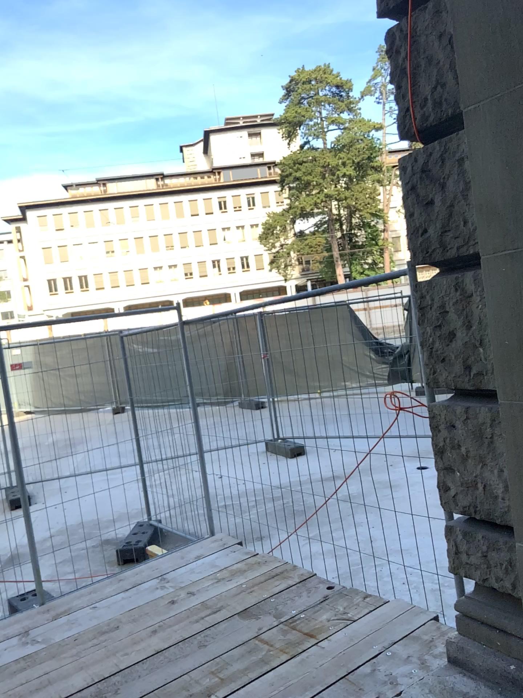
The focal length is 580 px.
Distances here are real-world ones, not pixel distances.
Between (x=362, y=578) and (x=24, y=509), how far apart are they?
7.50ft

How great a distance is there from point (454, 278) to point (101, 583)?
297cm

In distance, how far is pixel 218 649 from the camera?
2791 mm

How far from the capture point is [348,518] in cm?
487

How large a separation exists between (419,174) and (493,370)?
2.64ft

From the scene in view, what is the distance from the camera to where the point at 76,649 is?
2.98m

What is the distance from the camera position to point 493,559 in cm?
222

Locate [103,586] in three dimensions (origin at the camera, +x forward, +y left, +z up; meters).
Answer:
(3.69, 0.99, -1.55)

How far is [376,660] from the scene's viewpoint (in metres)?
2.53

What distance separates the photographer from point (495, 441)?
2.12 metres

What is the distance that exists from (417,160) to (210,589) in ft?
8.62

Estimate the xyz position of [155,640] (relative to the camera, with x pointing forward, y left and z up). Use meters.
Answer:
(2.95, 0.53, -1.52)

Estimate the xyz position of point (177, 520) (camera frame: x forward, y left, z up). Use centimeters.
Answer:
(498, 71, -154)

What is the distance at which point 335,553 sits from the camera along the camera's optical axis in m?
4.38

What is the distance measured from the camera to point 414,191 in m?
2.27

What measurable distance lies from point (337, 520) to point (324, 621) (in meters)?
1.98

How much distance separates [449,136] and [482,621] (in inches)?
74.1

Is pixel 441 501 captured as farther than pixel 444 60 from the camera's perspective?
Yes

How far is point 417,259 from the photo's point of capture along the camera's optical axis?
236cm
